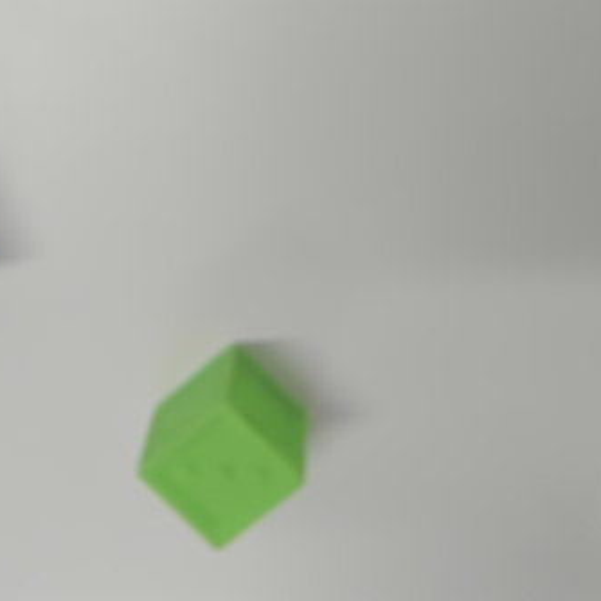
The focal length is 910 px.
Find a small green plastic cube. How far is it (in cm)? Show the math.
Position in the image: (224, 447)
Opposite edges: (170, 504), (283, 391)
Size in pixels = sqrt((283 - 170)^2 + (504 - 391)^2) = 160 px
True size ≈ 7.4 cm
Depth = focal length * true size / size in pixels = 910 * 7.4 / 160 = 42.1 cm
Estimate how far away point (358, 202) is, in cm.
41.9
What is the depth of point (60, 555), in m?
0.476
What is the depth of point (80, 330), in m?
0.440
